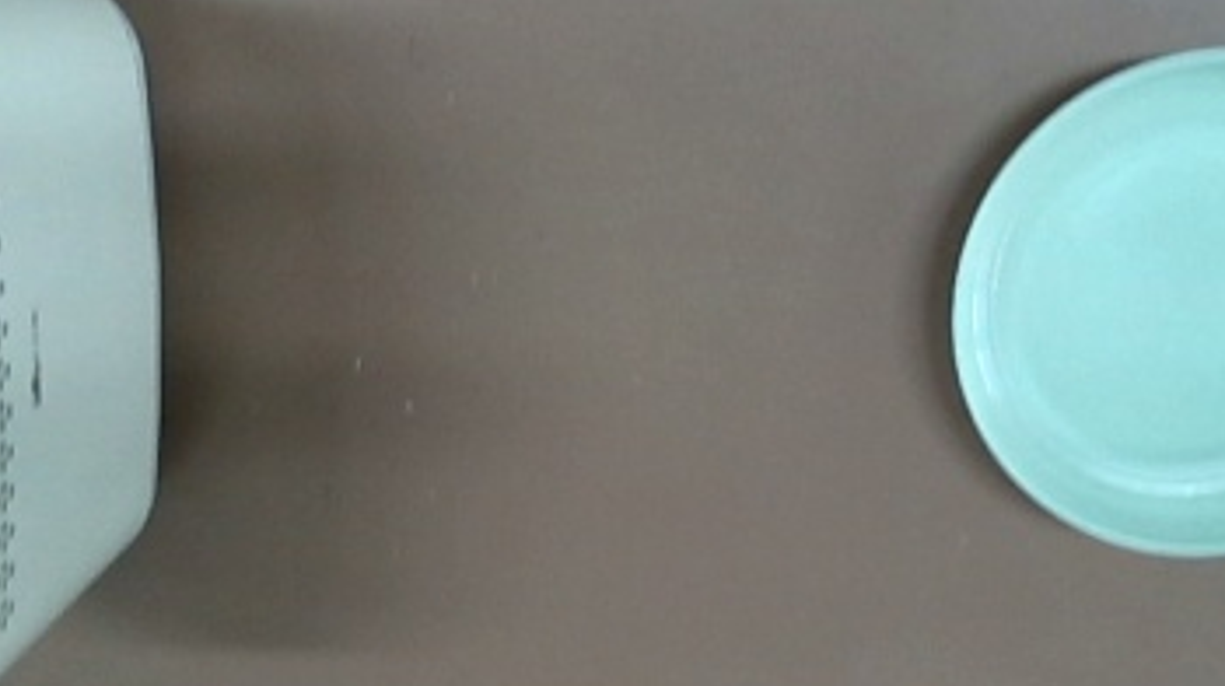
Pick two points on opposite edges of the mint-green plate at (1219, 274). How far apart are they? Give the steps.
True size ~ 20.0 cm
Opposite edges: (1214, 50), (1214, 554)
Apparent size = 554 - 50 = 504 px
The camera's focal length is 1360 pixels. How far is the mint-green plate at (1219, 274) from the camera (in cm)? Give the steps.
Distance = focal length * true size / apparent size = 1360 * 20.0 / 504 = 54.0 cm
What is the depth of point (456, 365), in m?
0.558
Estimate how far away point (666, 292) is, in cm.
55.0
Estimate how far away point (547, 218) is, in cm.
54.6
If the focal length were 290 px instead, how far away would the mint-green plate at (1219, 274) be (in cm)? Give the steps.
Distance = focal length * true size / apparent size = 290 * 20.0 / 504 = 11.5 cm
